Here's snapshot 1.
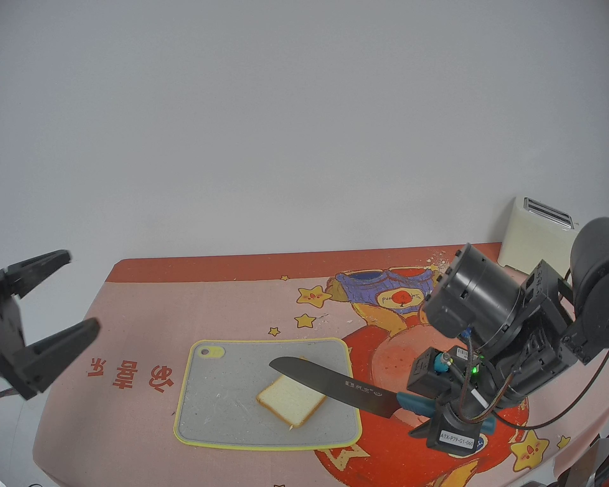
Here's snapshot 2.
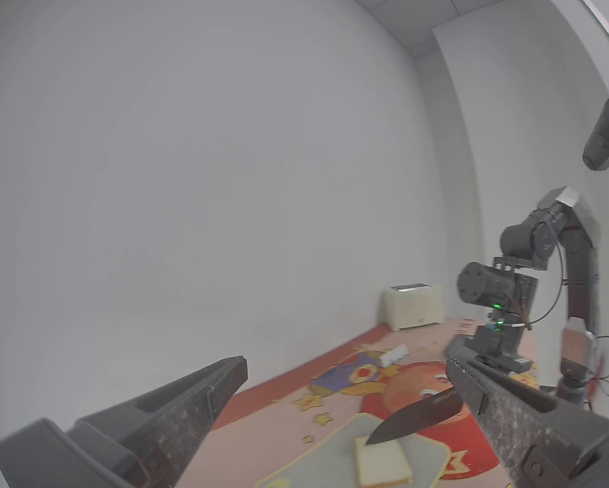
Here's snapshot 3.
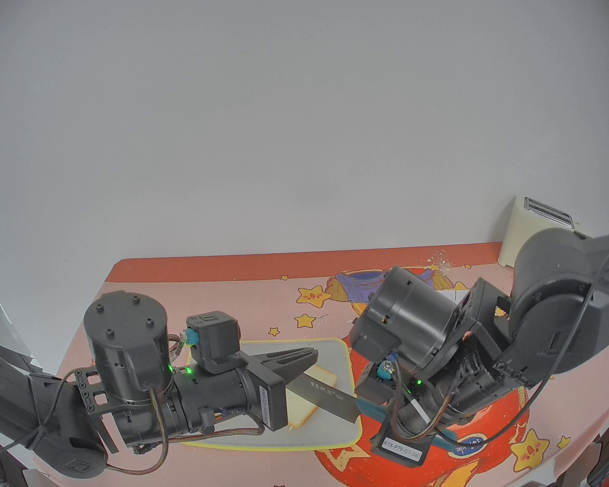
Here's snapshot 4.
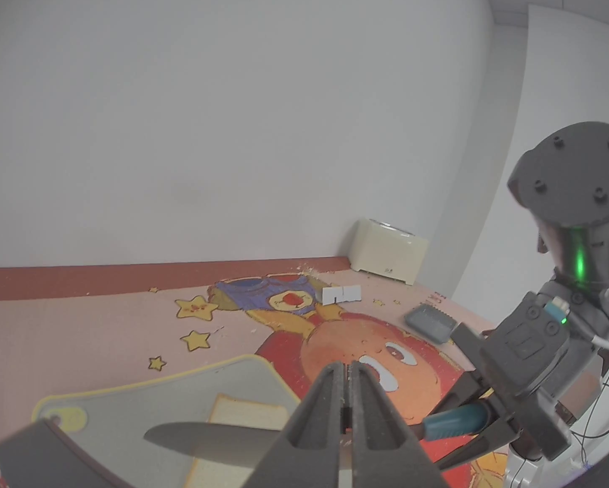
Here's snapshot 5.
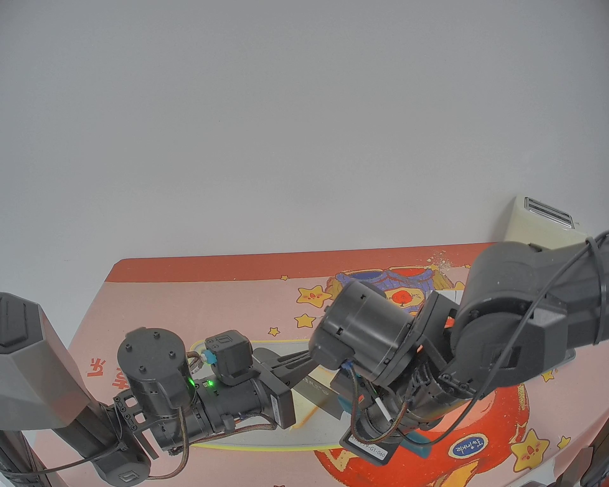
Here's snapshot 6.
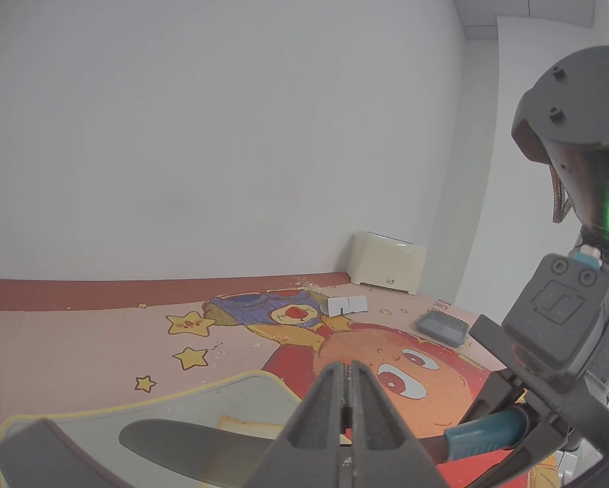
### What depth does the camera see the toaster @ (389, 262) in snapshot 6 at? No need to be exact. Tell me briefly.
Around 629 millimeters.

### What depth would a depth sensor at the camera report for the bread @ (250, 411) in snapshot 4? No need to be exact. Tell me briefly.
Roughly 171 millimeters from the viewpoint.

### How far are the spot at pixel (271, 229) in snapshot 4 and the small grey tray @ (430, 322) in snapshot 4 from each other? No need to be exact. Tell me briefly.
Looks like 446 millimeters.

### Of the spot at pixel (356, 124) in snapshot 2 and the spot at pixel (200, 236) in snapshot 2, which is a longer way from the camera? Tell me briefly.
Looks like the spot at pixel (356, 124) in snapshot 2.

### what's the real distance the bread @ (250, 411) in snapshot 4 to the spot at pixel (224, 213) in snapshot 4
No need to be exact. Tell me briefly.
That's roughly 375 millimeters.

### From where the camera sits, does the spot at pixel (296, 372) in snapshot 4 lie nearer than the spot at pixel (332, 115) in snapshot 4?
yes

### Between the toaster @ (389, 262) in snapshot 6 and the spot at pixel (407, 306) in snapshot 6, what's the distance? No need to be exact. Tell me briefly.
Somewhere around 155 millimeters.

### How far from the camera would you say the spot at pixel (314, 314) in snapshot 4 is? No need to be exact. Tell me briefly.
388 millimeters, roughly.

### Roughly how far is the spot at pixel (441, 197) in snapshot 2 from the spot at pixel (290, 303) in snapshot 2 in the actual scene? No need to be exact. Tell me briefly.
roughly 1074 millimeters

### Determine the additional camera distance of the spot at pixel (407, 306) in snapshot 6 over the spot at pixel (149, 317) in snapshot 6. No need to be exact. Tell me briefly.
265 millimeters behind.

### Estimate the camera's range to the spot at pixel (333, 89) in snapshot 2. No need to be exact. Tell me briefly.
Depth: 795 millimeters.

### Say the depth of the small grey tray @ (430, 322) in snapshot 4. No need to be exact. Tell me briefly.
About 441 millimeters.

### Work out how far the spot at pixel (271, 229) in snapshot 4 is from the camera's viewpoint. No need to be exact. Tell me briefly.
Estimated at 544 millimeters.

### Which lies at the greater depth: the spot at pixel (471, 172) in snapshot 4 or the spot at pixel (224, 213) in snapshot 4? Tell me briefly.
The spot at pixel (471, 172) in snapshot 4 is the farther one.

